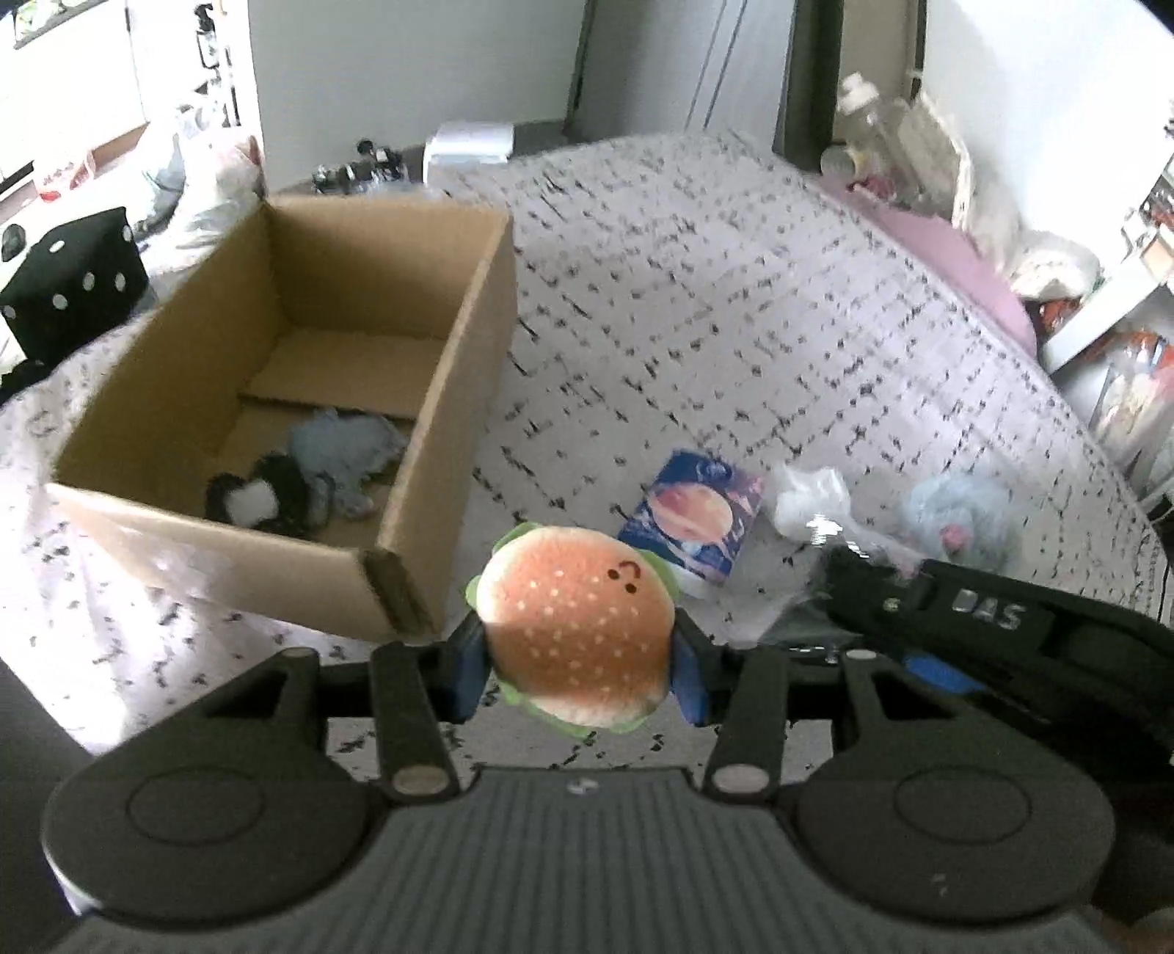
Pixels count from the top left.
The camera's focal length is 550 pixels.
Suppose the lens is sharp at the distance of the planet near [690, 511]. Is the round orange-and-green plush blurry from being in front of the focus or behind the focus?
in front of the focus

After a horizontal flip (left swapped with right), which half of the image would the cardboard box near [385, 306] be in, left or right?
right

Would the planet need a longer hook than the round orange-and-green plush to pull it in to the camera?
yes

